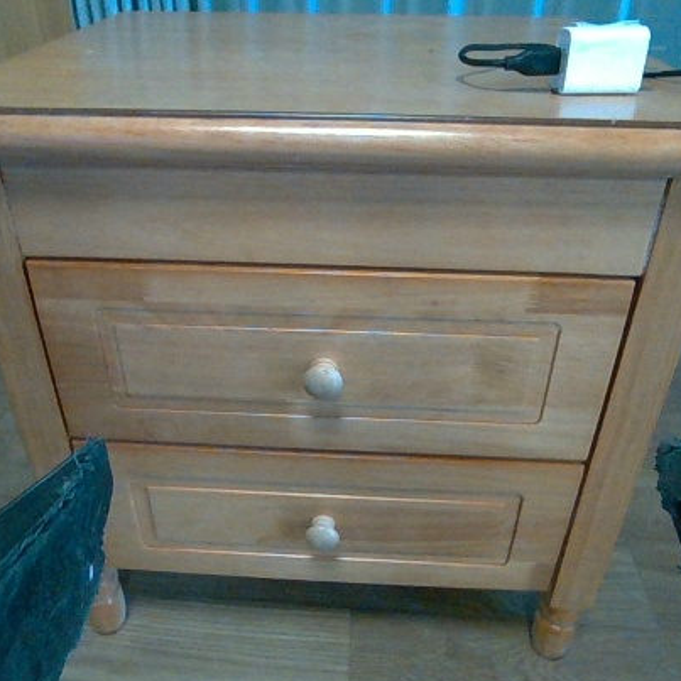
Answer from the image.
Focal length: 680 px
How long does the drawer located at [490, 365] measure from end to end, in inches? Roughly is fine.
about 15 inches
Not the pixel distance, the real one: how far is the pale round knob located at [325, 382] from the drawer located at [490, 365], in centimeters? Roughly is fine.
about 11 centimeters
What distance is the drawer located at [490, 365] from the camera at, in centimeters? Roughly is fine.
about 43 centimeters
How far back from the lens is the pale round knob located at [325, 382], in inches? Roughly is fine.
about 17 inches
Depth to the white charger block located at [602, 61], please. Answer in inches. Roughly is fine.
about 15 inches
